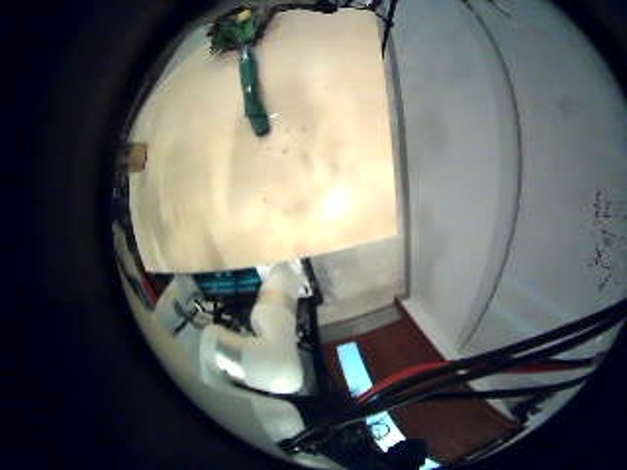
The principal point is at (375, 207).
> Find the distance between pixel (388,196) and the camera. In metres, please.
Roughly 0.397 metres.
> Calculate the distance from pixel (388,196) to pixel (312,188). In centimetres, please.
Approximately 19.7 centimetres.
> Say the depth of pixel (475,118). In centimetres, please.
Around 53.0 centimetres.
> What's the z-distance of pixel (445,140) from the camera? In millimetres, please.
I'd say 715 millimetres.
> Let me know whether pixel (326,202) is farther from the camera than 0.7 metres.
no
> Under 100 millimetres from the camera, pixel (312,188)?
no
